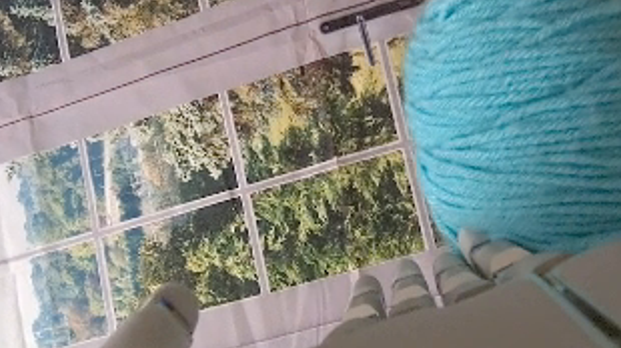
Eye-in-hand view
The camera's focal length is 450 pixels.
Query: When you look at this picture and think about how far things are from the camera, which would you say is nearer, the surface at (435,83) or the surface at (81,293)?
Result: The surface at (435,83) sits closer.
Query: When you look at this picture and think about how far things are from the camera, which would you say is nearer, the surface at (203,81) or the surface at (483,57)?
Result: The surface at (483,57) sits closer.
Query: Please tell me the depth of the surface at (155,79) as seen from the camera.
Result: It's about 22.8 in away.
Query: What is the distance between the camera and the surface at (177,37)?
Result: I'd say 22.8 in.
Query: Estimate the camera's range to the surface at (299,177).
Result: 21.0 in from the camera.
